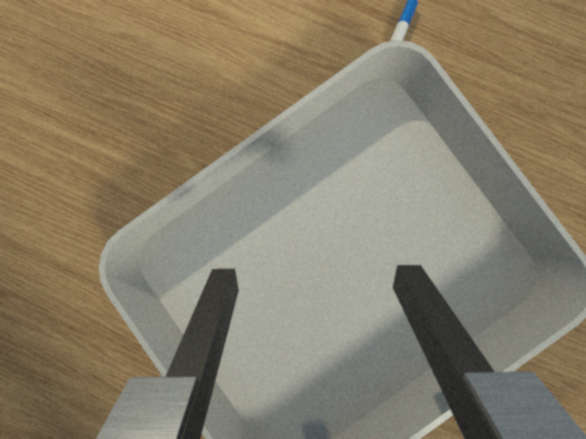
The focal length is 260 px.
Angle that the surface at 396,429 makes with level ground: 90 deg
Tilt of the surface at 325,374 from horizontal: 0 deg
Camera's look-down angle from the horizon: 88 deg
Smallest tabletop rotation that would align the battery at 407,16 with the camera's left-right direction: 67 deg
